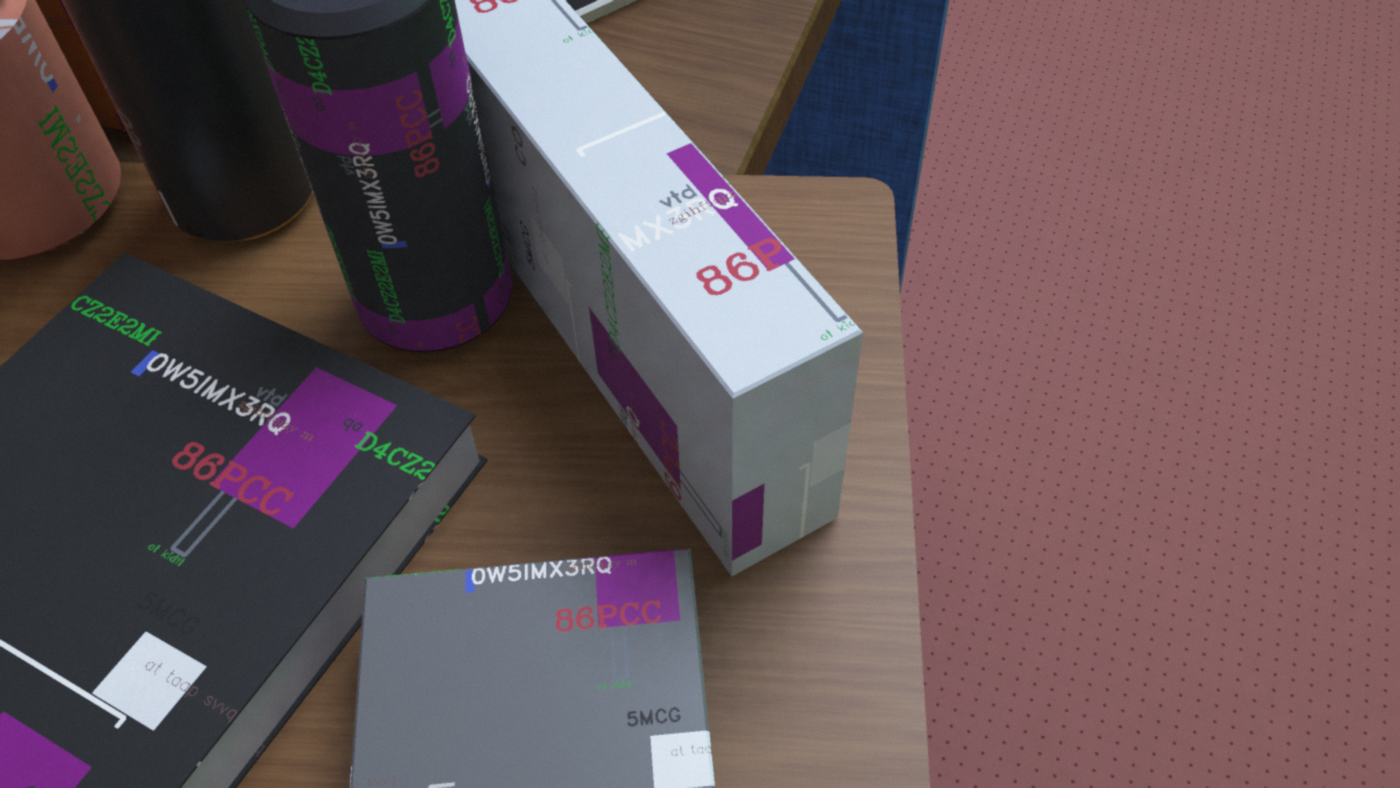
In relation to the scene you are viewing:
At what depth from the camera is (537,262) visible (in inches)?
16.01

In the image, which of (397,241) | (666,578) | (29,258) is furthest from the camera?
(29,258)

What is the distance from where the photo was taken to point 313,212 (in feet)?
1.51

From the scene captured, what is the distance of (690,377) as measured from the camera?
1.046 ft

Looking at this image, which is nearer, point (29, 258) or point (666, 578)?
point (666, 578)

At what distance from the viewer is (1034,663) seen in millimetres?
1232

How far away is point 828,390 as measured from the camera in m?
0.32

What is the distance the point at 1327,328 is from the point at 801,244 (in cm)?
124.0

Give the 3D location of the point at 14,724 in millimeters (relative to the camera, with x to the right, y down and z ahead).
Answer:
(-173, 83, 320)

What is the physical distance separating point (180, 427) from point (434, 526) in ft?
0.26

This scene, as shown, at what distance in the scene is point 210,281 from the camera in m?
0.44

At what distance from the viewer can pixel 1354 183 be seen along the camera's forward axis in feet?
5.29

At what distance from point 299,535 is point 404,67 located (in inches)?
5.14

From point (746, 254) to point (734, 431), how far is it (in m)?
0.05

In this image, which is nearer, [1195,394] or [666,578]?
[666,578]

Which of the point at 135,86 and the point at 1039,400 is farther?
the point at 1039,400

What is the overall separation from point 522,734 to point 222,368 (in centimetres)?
15.6

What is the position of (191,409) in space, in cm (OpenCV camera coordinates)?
(-15.2, 0.5, 37.7)

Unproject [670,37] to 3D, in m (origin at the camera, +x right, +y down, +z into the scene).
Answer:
(-0.012, -0.146, 0.519)

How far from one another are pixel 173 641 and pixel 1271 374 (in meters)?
1.36

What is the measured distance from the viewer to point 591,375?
0.41 m

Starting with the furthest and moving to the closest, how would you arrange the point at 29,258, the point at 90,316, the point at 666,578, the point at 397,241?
the point at 29,258 > the point at 90,316 > the point at 397,241 > the point at 666,578

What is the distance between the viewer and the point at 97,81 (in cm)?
46.3
